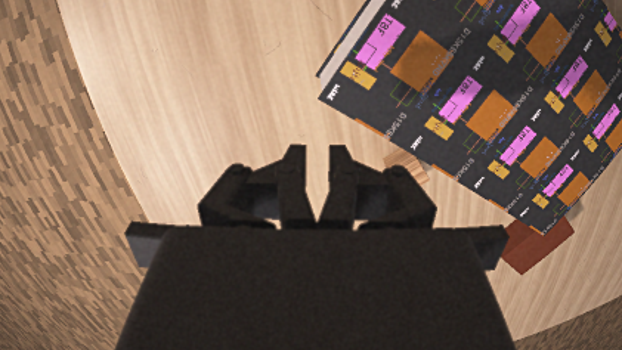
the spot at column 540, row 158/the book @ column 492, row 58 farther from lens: The spot at column 540, row 158
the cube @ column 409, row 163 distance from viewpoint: 20.0 cm
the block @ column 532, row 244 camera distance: 24.4 cm
